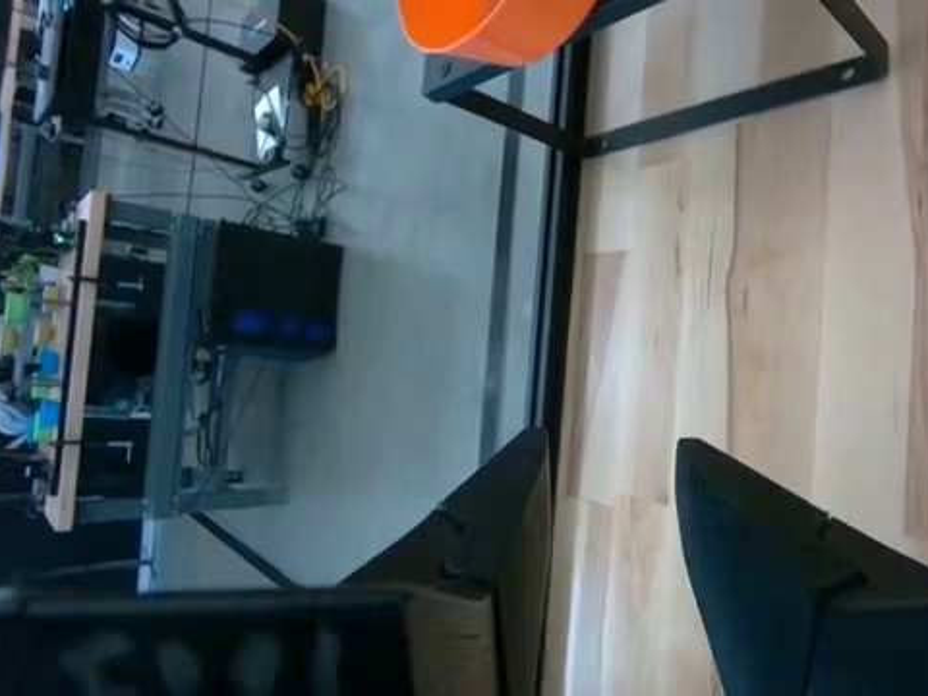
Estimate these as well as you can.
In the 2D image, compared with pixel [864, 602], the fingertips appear higher.
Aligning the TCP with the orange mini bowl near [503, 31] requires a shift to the left.
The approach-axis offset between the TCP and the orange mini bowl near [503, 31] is 20 cm.
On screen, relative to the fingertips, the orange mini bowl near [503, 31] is higher.
